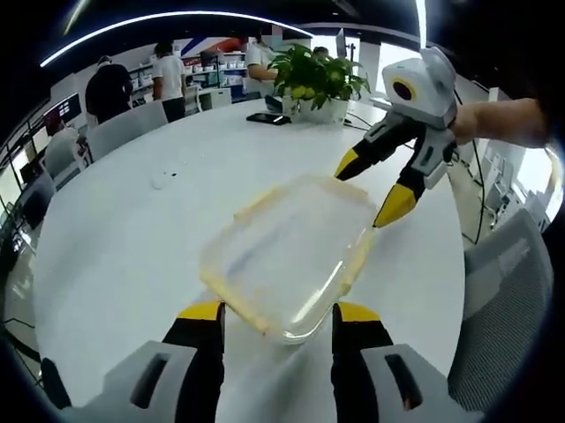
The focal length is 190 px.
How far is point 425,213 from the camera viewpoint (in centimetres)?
28.8

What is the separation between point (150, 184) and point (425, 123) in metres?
0.475

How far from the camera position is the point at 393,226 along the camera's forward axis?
25.9 cm

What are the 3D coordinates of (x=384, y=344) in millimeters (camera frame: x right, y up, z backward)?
(45, -54, -57)

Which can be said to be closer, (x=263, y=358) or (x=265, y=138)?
(x=263, y=358)

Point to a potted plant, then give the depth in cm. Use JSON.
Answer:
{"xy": [317, 80], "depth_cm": 51.2}

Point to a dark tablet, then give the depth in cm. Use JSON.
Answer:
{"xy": [268, 118], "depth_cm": 62.8}

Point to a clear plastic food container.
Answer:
[287, 256]

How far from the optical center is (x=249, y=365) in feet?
0.421

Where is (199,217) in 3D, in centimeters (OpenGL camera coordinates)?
(-12.0, 0.1, -26.1)

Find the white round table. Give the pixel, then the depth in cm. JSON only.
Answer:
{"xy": [133, 238], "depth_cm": 22.4}

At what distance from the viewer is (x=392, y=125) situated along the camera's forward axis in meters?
0.170

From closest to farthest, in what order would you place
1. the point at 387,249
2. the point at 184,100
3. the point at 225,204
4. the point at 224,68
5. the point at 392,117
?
the point at 392,117
the point at 387,249
the point at 225,204
the point at 184,100
the point at 224,68

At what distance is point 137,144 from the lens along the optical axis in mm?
555

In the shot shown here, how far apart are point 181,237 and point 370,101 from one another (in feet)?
12.061

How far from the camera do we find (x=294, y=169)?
36.7cm

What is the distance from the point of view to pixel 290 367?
0.420 feet

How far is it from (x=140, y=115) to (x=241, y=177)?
0.816 meters

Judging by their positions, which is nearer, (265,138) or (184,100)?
(265,138)

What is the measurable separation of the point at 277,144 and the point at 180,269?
1.273 ft

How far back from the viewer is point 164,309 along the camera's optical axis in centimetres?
15.8
